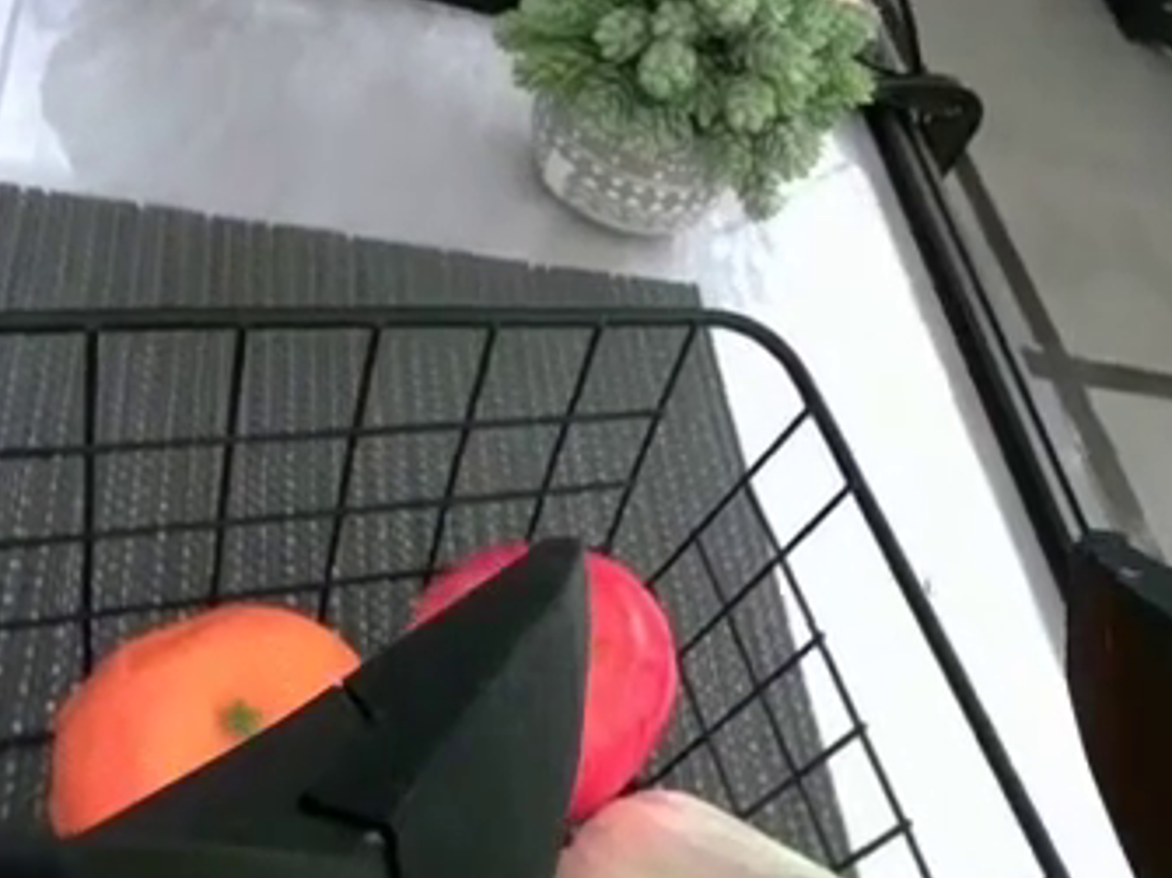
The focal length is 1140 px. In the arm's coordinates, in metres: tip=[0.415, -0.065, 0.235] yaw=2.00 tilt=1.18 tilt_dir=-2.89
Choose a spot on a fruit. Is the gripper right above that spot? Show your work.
Fruit: pixel (211, 676)
Where the gripper would land: below the image
Error right in the image ~ -0.068 m
Error up in the image ~ 0.068 m
Image right, in the arm's axes = (cos(yaw), sin(yaw)) = (cos(2.00), sin(2.00)) = (-0.416, 0.909)
Image up, in the arm's axes = (-sin(yaw), cos(yaw)) = (-0.909, -0.416)
Move = error right * image right + error up * image up = -0.068 * (-0.416, 0.909) + 0.068 * (-0.909, -0.416) = (-0.034, -0.090) m
New position = tip + move = (0.415, -0.065) + (-0.034, -0.090) = (0.381, -0.155) m
Distance to move = sqrt((-0.034)**2 + (-0.090)**2) = 0.096 m
Lined up (within 0.02 m)? 0.096 >= 0.02, so no
